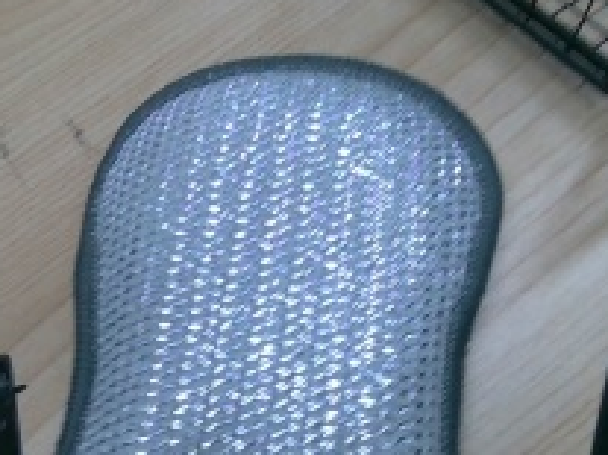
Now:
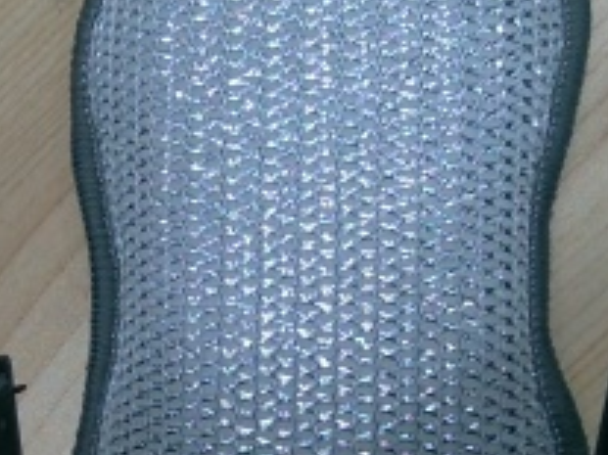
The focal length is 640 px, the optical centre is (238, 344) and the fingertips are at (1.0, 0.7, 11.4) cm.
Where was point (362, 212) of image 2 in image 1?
[300, 333]
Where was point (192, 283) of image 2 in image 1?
[153, 378]
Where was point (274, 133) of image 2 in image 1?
[236, 264]
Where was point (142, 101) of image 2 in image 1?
[136, 228]
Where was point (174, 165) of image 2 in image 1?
[154, 281]
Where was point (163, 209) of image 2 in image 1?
[139, 315]
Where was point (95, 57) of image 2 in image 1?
[106, 193]
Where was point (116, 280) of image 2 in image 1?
[92, 371]
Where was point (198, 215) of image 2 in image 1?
[166, 323]
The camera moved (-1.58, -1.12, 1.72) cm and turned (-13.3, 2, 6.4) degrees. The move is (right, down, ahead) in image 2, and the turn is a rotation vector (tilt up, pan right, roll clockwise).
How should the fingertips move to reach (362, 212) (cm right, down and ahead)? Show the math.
In image 1: (300, 333)
Lens distortion: small
Without the rotation = (300, 333) rotated by (13.3, -2, -6.4) degrees = (269, 176)
Parallax in x = 269 - 362 = -93 px
Pixels from centre = 269 - 238 = 31 px
Depth = (focal length · move right - pixels from centre · move ahead) / parallax = (640 · (-1.58) - 31 · 1.72) / (-93) = (-1011.2 - 53.32) / (-93) = -1064.52 / (-93) = 11.4 cm
Right of the camera = (x - centre x) · depth / focal length = (362 - 238) · 11.4 / 640 = 2.2 cm
Down from the camera = (y - centre y) · depth / focal length = (212 - 344) · 11.4 / 640 = -2.4 cm
Offset = (right, down, depth) - fingertips = (2.2, -2.4, 11.4) - (1.0, 0.7, 11.4) = (1.2, -3.1, 0.0) cm
If I closed now, would that point be between the fingertips? no
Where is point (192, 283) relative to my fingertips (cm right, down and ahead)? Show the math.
In image 1: (153, 378)
Lens distortion: small
Without the rotation = (153, 378) rotated by (13.3, -2, -6.4) degrees = (125, 239)
Parallax in x = 125 - 192 = -67 px
Pixels from centre = 125 - 238 = -113 px
Depth = (focal length · move right - pixels from centre · move ahead) / parallax = (640 · (-1.58) - (-113) · 1.72) / (-67) = (-1011.2 - (-194.36)) / (-67) = -816.84 / (-67) = 12.2 cm
Right of the camera = (x - centre x) · depth / focal length = (192 - 238) · 12.2 / 640 = -0.9 cm
Down from the camera = (y - centre y) · depth / focal length = (283 - 344) · 12.2 / 640 = -1.2 cm
Offset = (right, down, depth) - fingertips = (-0.9, -1.2, 12.2) - (1.0, 0.7, 11.4) = (-1.9, -1.9, 0.8) cm
If I closed now, would that point be between the fingertips? maybe
